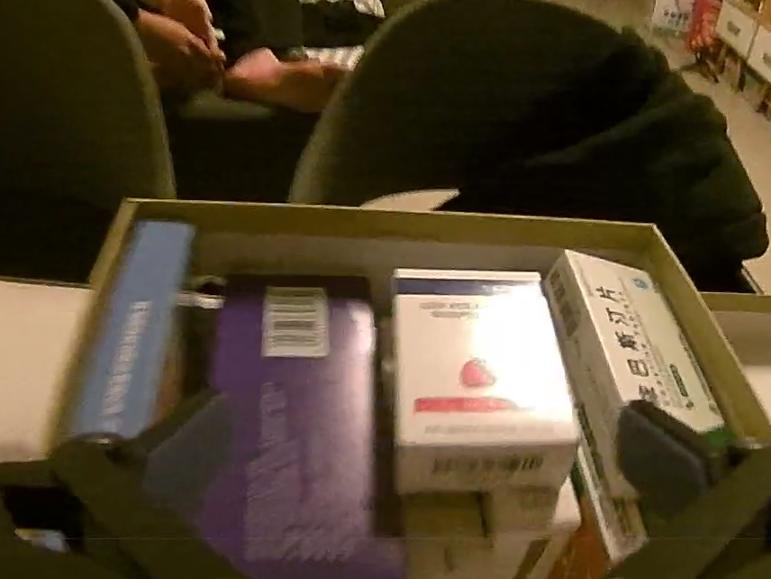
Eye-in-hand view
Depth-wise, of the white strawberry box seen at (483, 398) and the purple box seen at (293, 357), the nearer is the white strawberry box.
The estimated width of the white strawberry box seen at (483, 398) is 0.057m.
